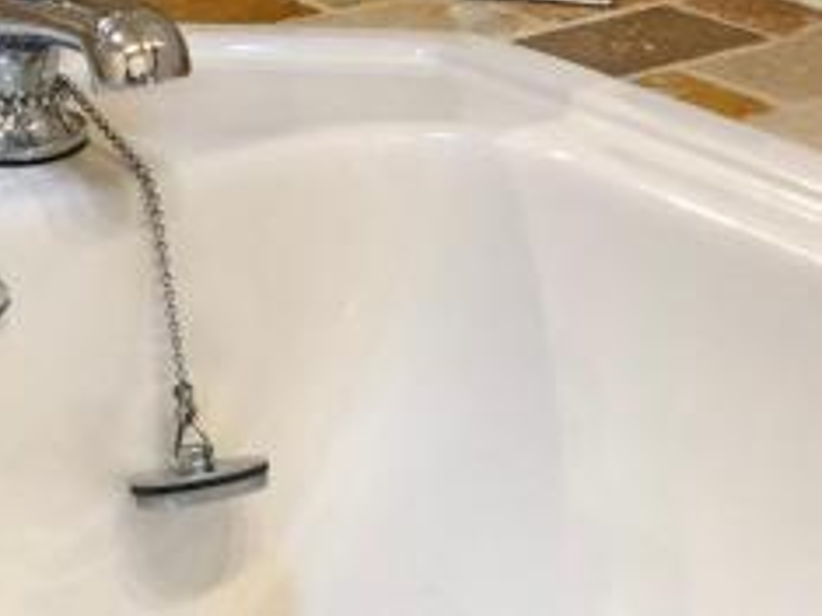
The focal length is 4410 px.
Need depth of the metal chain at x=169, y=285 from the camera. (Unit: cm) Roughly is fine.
Around 144 cm.
